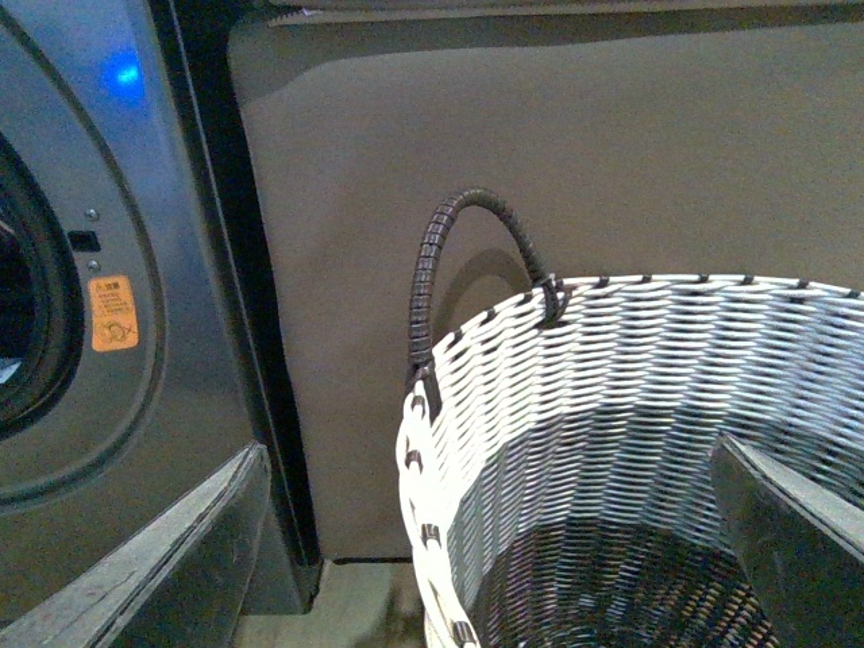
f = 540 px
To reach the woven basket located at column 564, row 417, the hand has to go right.
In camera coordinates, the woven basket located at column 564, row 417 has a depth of 45 cm.
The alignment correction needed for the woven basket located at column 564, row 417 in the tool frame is 10 cm right and 22 cm down.
